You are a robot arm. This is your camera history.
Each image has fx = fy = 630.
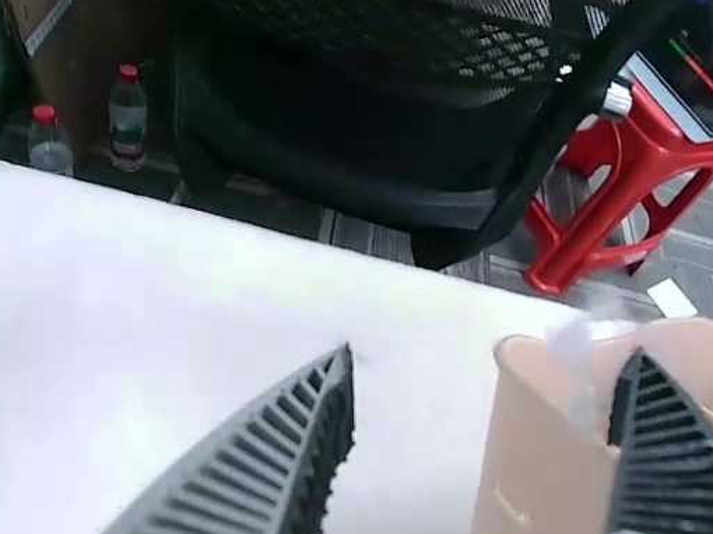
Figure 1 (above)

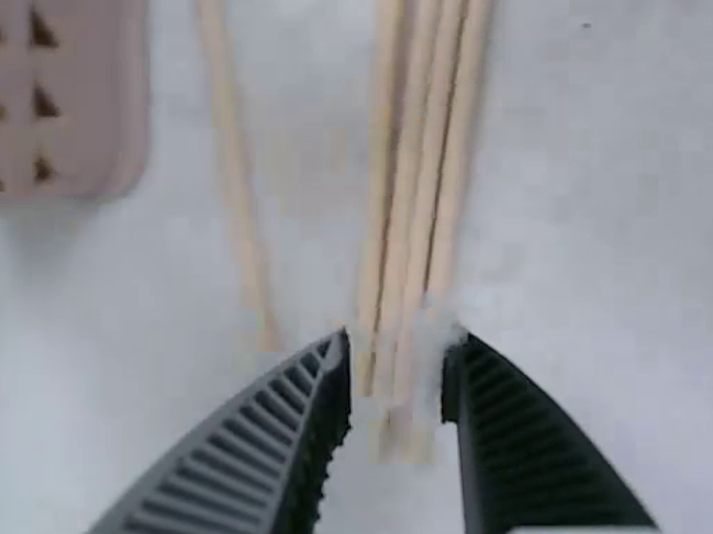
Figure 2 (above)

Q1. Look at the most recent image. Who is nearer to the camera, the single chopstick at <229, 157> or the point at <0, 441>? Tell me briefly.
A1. Closer: the single chopstick at <229, 157>

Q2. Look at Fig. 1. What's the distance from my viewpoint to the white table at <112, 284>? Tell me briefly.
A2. 30.6 centimetres from the camera.

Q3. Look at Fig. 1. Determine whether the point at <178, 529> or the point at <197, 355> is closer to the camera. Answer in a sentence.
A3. The point at <178, 529> is nearer the lens.

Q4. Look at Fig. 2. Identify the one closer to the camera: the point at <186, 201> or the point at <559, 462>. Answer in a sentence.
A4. The point at <559, 462> is closer to the camera.

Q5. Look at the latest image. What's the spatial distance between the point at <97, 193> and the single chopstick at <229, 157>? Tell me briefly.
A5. About 4.2 centimetres, straight-line.

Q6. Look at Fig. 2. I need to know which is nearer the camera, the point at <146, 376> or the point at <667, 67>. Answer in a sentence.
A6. The point at <667, 67> is nearer the lens.

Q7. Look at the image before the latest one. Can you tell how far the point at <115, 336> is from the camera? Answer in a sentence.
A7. Its depth is about 29.6 centimetres.

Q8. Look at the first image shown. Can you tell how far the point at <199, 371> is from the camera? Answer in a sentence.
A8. It's about 30.0 centimetres away.

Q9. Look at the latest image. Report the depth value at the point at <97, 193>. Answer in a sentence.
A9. I'd say 18.2 centimetres.

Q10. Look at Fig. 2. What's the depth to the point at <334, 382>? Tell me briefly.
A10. Depth: 12.3 centimetres.

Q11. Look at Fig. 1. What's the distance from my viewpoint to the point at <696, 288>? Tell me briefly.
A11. About 137.6 centimetres from the camera.

